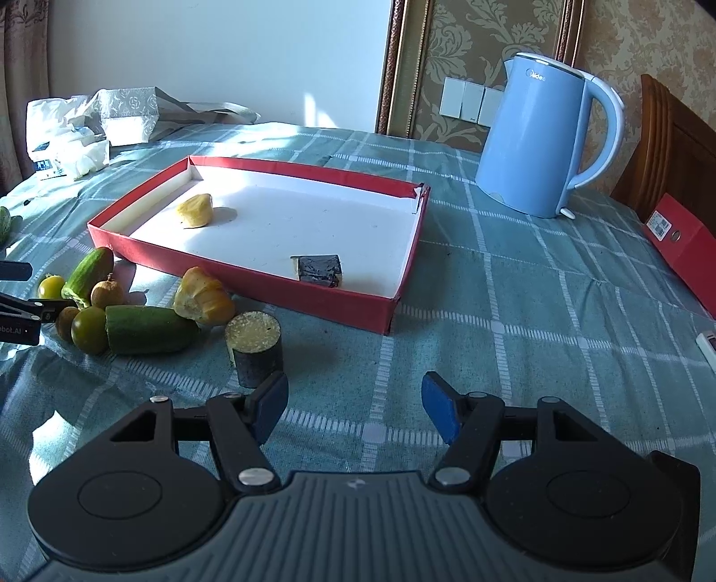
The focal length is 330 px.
Q: Distance of pixel [494, 90] relative to pixel [546, 117]? Report lengths in millimeters. A rough figure will do.
A: 299 mm
Q: Give the depth of pixel [319, 297] relative to the camera. Report lengths in millimeters. A rough figure will do.
A: 225 mm
Q: Along the viewing direction, how far away is pixel [307, 41]? Report lengths in millimeters. A rough figure will do.
A: 614 mm
Q: is the camera less than 1000 mm away from pixel [494, 90]
Answer yes or no.
A: yes
Q: Between pixel [584, 292] and pixel [136, 177], what's closest to the camera?
A: pixel [584, 292]
